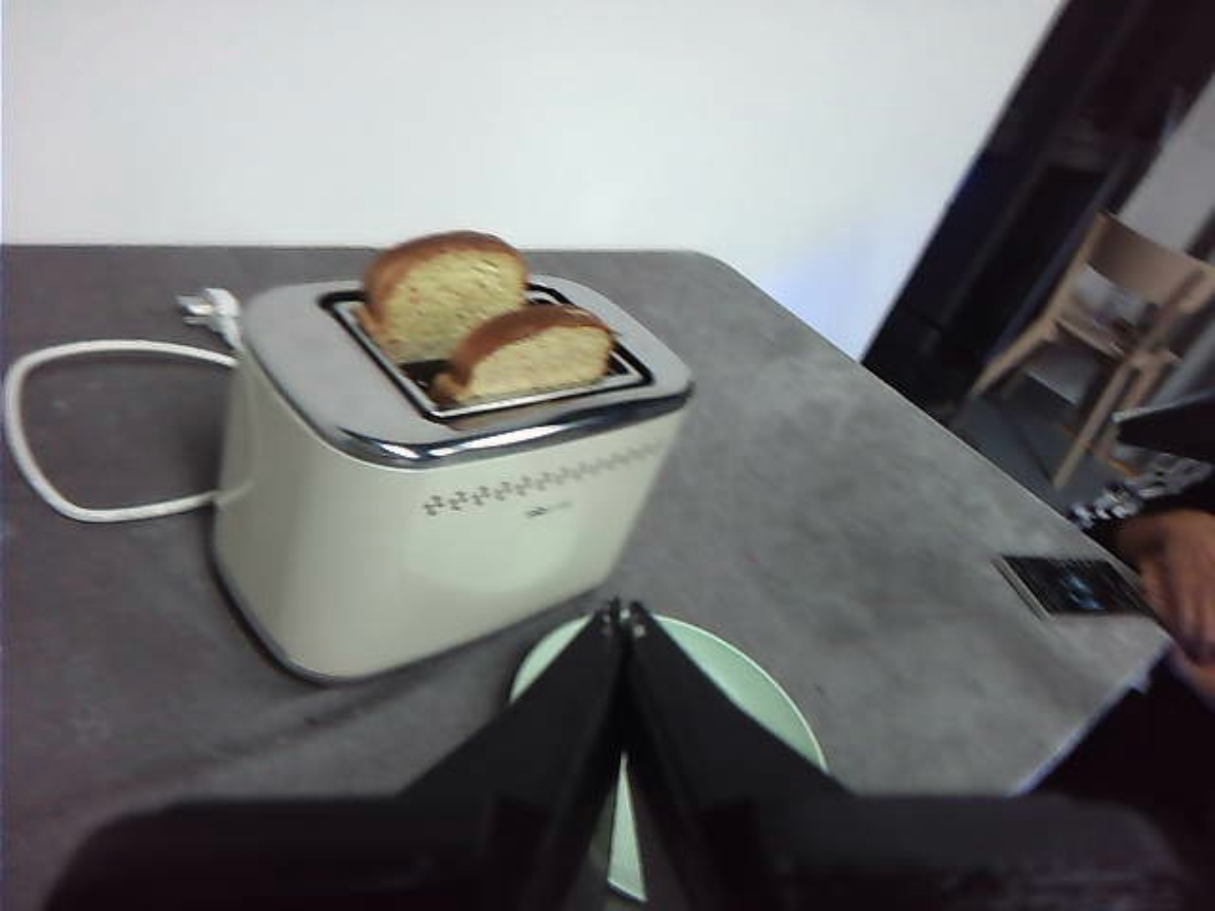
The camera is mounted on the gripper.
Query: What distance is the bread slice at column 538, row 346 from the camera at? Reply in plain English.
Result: The bread slice at column 538, row 346 sits about 431 mm away.
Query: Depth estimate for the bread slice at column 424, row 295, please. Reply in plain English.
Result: Roughly 462 mm from the viewpoint.
